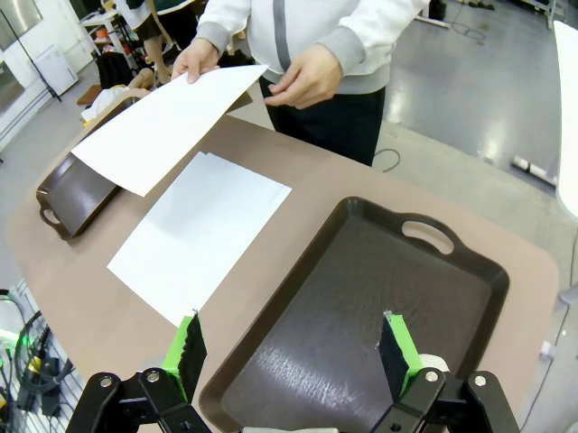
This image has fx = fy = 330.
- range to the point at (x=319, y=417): 36.3 cm
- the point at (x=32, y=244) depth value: 61.5 cm
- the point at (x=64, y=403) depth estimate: 53.9 cm
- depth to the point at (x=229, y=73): 50.7 cm
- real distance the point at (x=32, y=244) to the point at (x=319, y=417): 74.2 cm
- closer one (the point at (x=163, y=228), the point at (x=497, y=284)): The point at (x=497, y=284)
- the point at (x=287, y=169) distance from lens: 58.6 cm
